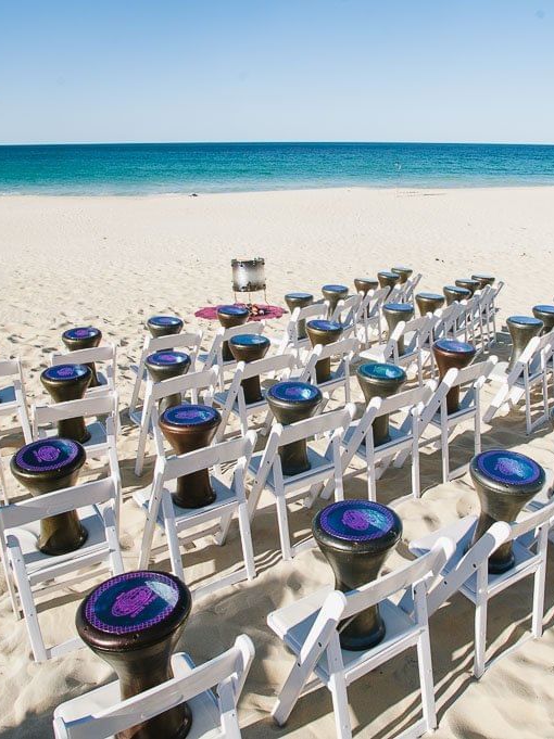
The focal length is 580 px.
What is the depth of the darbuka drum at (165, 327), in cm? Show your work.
Edges: (146, 327), (184, 323)
True size: about 33.2 cm
Size in pixels = sqrt((184 - 146)^2 + (327 - 323)^2) = 38 px
Depth = focal length * true size / size in pixels = 580 * 33.2 / 38 = 506.7 cm
